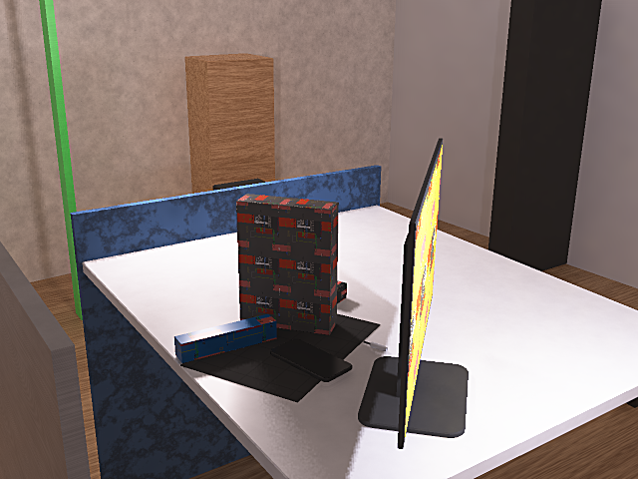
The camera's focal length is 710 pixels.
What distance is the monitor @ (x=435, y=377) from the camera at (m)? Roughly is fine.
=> ~1.2 metres
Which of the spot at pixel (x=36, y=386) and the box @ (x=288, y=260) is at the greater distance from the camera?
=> the box @ (x=288, y=260)
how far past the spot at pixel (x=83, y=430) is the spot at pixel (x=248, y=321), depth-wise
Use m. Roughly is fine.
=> ~0.7 metres
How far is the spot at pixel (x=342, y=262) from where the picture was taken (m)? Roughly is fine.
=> ~1.8 metres
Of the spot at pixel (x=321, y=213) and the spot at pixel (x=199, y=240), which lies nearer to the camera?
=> the spot at pixel (x=321, y=213)
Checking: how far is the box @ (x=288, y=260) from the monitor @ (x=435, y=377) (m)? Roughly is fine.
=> ~0.4 metres
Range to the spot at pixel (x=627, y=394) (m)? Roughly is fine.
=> ~1.2 metres
